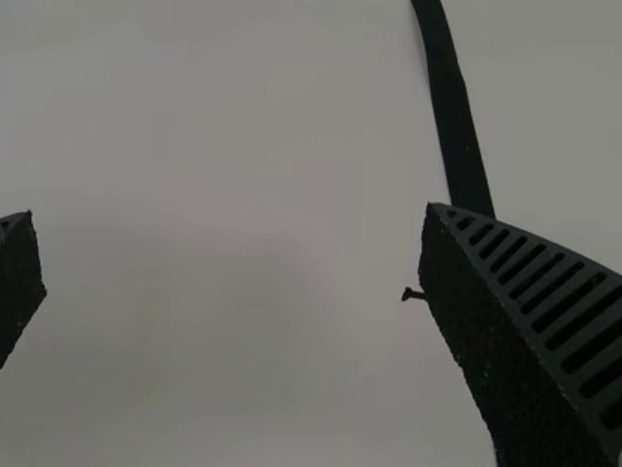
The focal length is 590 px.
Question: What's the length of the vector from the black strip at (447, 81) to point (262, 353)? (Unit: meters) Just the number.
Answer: 0.241

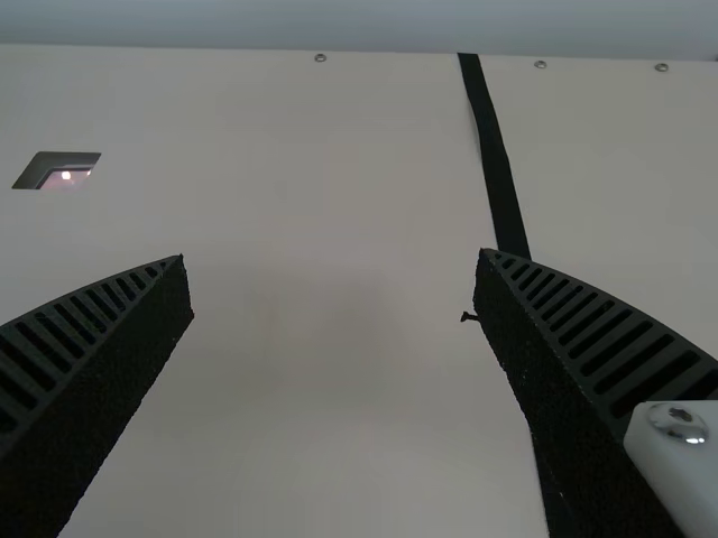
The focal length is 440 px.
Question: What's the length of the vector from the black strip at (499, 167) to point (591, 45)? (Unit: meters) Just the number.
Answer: 0.282

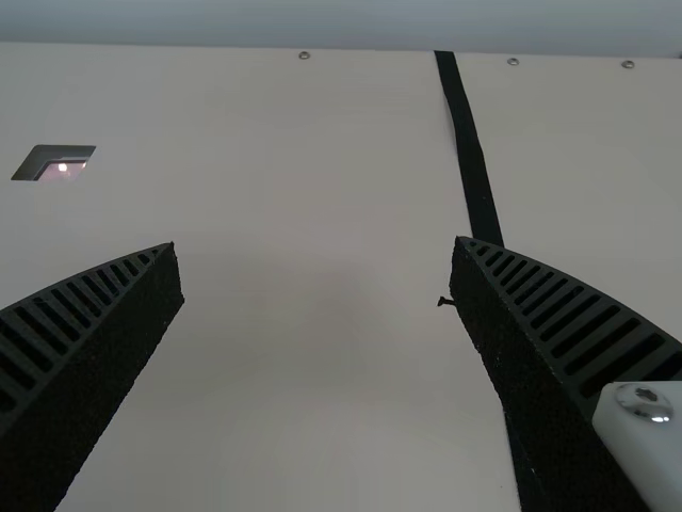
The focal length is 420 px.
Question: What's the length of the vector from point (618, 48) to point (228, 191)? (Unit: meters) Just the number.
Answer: 0.539

